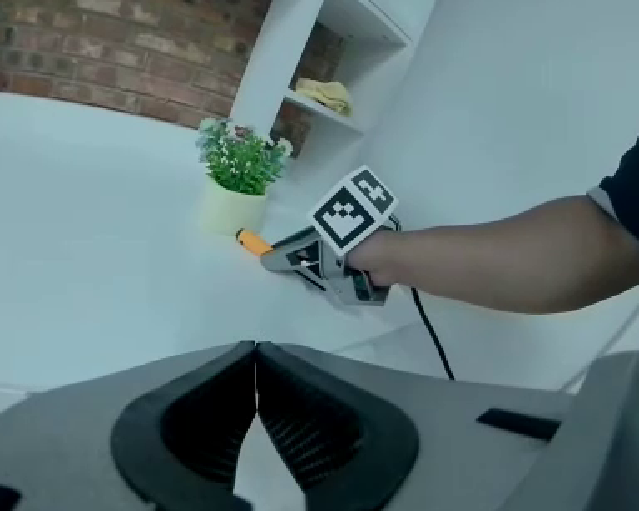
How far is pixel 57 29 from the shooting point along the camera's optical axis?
0.23 meters

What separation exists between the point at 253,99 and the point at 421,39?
0.81 meters

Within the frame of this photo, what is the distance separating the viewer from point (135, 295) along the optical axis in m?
0.23

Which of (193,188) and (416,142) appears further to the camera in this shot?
(416,142)

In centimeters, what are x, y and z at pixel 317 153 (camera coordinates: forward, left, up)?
(73.1, -0.1, 30.6)

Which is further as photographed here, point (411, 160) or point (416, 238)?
point (411, 160)

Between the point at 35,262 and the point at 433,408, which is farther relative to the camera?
the point at 35,262

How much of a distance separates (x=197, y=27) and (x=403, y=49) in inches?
20.90

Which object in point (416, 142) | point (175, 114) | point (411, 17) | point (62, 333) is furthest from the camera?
point (416, 142)

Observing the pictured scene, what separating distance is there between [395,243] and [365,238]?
3.6 cm

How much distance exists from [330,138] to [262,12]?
0.42 m

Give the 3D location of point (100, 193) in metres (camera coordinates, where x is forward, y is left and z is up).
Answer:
(0.297, 0.348, 0.092)

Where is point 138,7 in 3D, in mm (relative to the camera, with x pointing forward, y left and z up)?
(318, 394, 592)

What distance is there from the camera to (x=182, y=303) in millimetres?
257

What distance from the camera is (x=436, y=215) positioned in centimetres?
83.7

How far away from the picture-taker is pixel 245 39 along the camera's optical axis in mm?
524

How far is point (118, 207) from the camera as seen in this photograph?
0.30 m

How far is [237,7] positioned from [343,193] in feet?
2.13

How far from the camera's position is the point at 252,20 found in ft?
1.63

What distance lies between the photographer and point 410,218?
35.68 inches

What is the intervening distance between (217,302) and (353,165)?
0.52 metres

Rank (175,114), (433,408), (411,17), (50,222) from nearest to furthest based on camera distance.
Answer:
(433,408) < (50,222) < (411,17) < (175,114)

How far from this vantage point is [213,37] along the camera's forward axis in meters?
0.47
